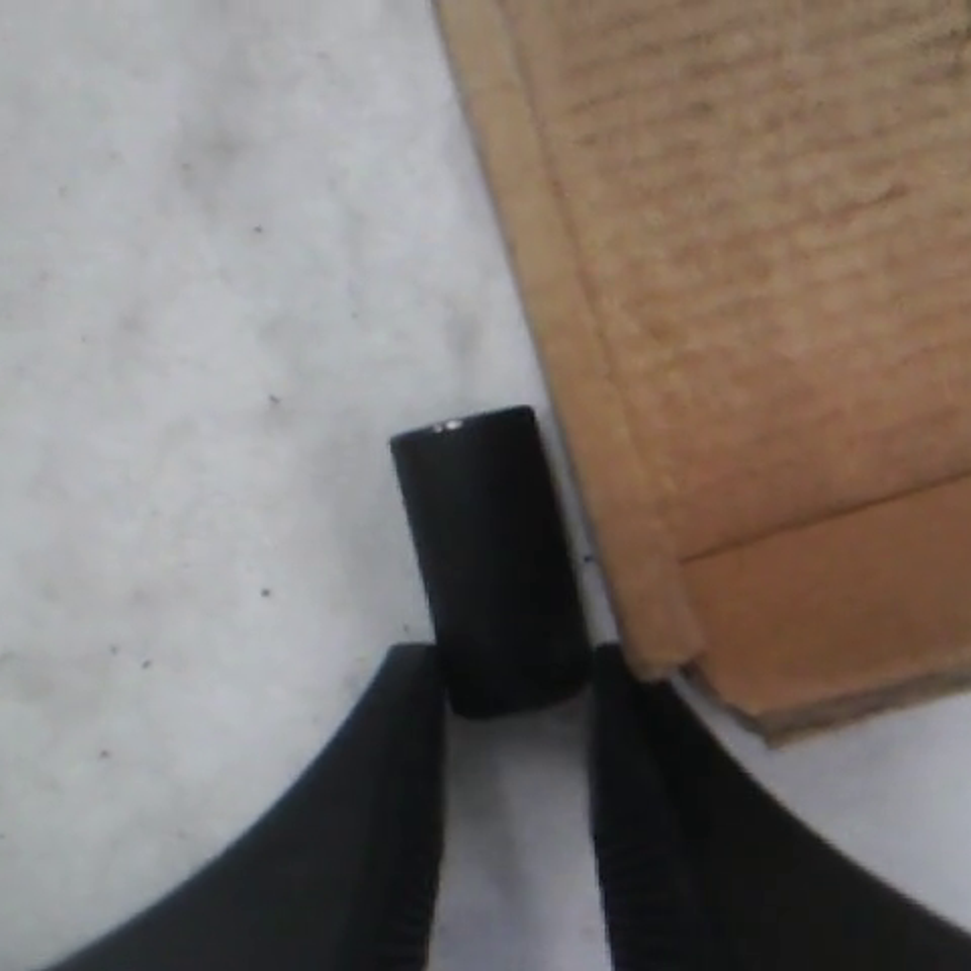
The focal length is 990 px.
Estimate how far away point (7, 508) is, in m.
0.119
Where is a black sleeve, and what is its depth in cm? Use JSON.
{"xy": [488, 545], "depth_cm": 11.2}
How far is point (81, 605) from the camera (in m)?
0.120
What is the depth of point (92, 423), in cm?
12.0
